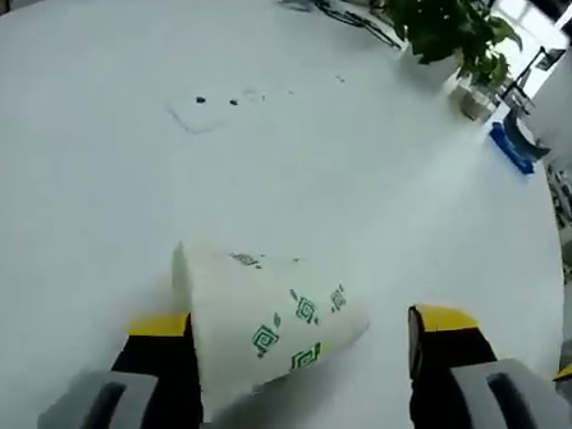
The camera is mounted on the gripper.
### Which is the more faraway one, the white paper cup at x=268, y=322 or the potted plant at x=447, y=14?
As for the white paper cup at x=268, y=322 and the potted plant at x=447, y=14, the farther away is the potted plant.

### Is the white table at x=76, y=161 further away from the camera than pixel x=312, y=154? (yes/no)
No

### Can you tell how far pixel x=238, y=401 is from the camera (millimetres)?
The range from the camera to pixel x=238, y=401 is 128 mm.

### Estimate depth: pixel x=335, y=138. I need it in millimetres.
Pixel x=335, y=138 has a depth from the camera of 286 mm.

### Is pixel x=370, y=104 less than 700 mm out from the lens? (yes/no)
Yes

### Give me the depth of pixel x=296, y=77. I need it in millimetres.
The range from the camera to pixel x=296, y=77 is 337 mm.

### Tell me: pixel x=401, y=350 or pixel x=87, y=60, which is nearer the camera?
For pixel x=401, y=350 versus pixel x=87, y=60, closer to the camera is pixel x=401, y=350.

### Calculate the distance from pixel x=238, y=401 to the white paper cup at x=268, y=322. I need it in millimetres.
The actual distance between pixel x=238, y=401 and the white paper cup at x=268, y=322 is close to 82 mm.

